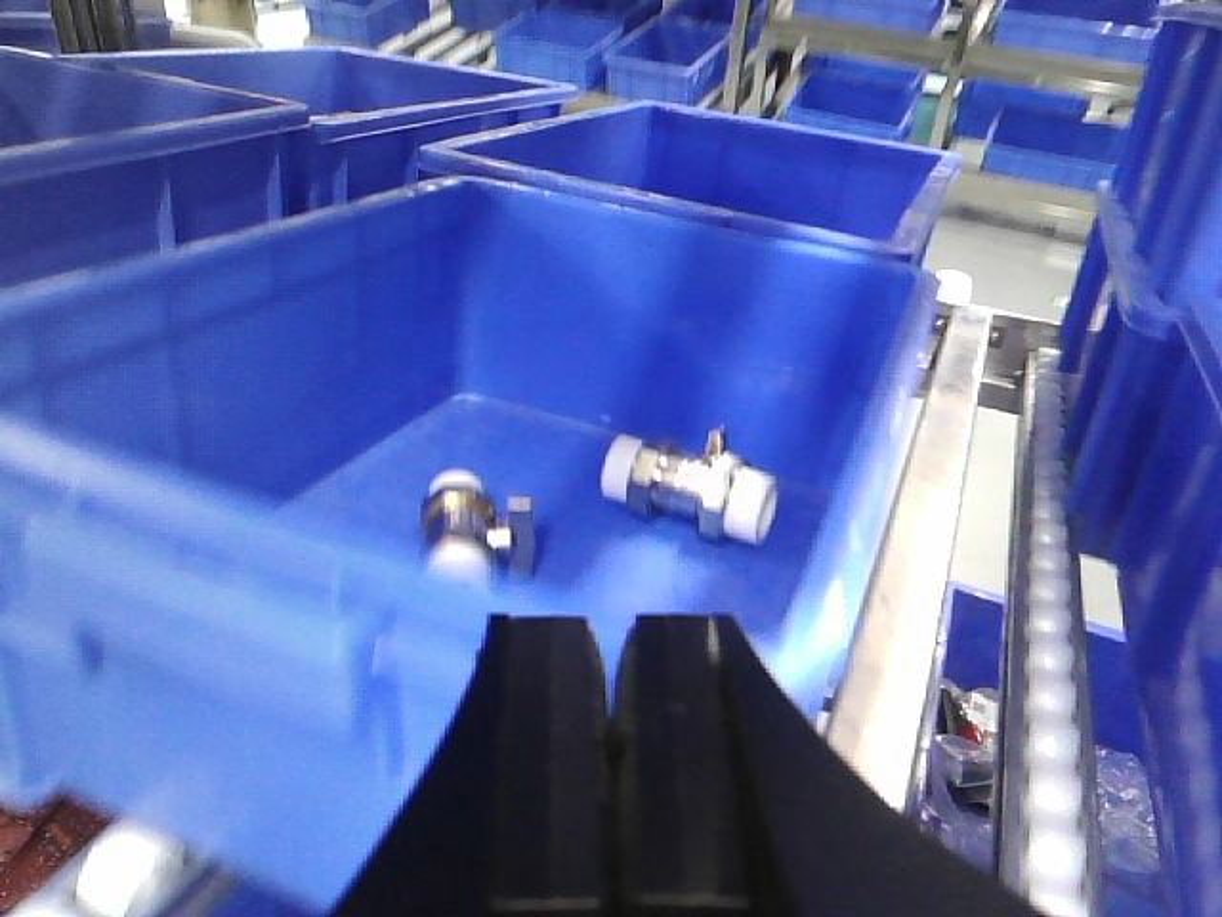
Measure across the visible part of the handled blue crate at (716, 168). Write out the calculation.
Actual size ≈ 33.3 cm
Endpoints: (506, 130), (940, 209)
Size in the image = √((940 − 506)² + (209 − 130)²) = 441 px
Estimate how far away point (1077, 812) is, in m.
0.42
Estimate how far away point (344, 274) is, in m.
0.52
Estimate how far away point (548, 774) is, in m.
0.09
